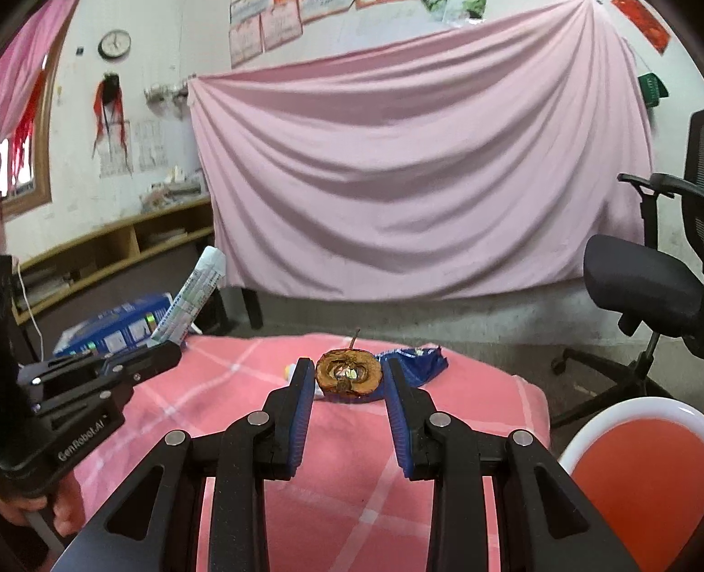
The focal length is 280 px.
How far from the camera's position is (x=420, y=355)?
24.7cm

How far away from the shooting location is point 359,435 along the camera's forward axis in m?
0.196

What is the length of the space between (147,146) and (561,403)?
2024mm

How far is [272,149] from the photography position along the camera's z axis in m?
0.959

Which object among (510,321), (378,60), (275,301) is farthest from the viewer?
(275,301)

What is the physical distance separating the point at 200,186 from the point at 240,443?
1.333m

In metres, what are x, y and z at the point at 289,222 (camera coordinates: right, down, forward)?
(-0.244, -0.250, 1.053)

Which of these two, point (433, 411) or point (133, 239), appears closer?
point (433, 411)

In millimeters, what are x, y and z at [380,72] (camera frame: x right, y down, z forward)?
(102, -721, 740)

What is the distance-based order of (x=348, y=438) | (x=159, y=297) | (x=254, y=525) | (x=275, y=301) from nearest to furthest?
(x=254, y=525) < (x=348, y=438) < (x=159, y=297) < (x=275, y=301)

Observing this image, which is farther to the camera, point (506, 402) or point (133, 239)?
point (133, 239)

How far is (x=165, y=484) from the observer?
4.3 cm

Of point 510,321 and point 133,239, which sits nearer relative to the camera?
point 133,239

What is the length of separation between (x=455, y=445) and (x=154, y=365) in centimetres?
16.4

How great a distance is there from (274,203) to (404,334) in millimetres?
760

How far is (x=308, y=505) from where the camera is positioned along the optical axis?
0.134 metres

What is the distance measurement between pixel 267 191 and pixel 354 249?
1.366 feet

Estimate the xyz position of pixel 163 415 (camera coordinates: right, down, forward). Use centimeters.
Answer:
(-18.5, 12.6, 20.6)

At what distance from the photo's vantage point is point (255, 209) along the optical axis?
1060 mm

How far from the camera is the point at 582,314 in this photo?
824 millimetres

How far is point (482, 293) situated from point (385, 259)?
366mm

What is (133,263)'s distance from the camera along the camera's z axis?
73.8cm

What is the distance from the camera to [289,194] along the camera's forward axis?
998mm
